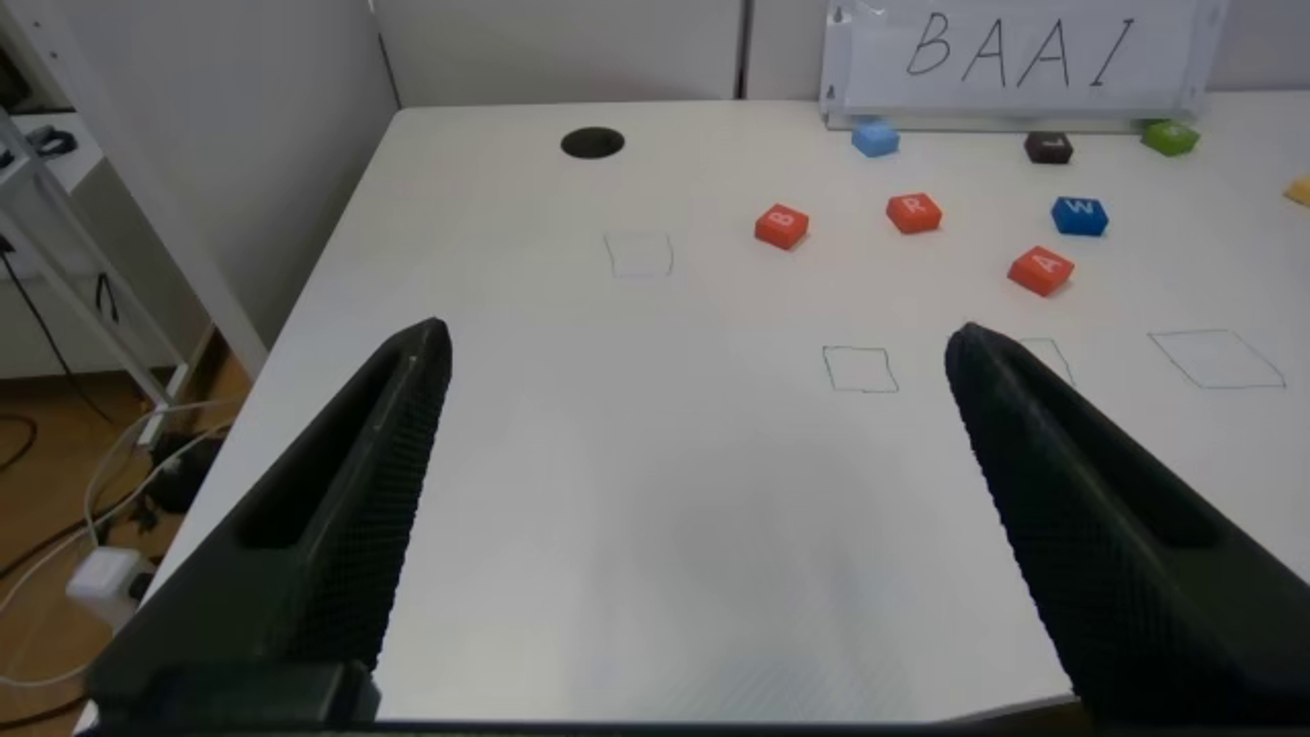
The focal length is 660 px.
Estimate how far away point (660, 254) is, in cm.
49.2
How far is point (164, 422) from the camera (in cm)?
123.1
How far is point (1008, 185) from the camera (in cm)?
54.7
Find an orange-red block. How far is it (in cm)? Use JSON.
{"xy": [911, 207], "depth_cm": 49.9}
